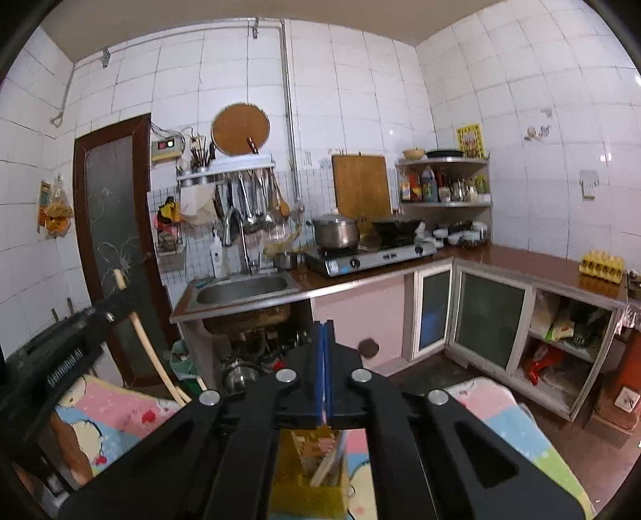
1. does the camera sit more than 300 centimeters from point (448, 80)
Nope
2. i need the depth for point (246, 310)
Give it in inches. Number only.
37.8
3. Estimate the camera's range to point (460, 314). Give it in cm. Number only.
138.2
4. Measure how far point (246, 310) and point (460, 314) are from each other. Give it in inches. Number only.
50.2
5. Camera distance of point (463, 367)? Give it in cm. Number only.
137.5
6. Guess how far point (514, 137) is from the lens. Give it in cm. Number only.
116.7
